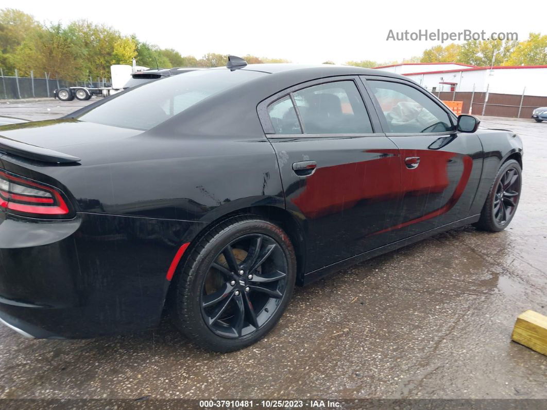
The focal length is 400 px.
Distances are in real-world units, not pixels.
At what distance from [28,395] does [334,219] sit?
1.79 metres

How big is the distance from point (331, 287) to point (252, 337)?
911mm

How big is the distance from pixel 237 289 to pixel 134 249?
619 millimetres

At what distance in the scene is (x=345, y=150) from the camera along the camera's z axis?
245 centimetres

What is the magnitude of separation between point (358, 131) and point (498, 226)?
226 centimetres

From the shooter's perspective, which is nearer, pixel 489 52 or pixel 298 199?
pixel 298 199

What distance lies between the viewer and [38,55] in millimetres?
40406

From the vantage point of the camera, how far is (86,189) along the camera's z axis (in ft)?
5.31

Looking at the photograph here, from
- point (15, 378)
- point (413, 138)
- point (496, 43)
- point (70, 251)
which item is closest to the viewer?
point (70, 251)

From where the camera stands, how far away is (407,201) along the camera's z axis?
2.89 m

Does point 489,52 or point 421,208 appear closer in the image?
point 421,208

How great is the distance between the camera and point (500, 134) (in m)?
3.72

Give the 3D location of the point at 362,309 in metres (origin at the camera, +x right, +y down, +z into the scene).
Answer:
(0.58, 0.68, 2.63)

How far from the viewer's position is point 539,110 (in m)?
24.9

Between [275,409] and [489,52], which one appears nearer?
[275,409]

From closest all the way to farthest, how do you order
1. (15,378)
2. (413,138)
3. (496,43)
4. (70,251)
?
(70,251)
(15,378)
(413,138)
(496,43)

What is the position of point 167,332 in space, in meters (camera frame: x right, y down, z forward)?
(-0.62, 0.74, 2.35)

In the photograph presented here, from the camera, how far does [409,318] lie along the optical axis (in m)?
2.52

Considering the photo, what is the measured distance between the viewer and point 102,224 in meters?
1.65

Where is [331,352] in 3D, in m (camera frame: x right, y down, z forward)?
(0.32, 0.80, 2.19)

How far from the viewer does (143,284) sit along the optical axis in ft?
5.95

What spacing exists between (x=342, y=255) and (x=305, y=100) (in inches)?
39.9

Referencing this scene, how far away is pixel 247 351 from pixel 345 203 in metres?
1.03
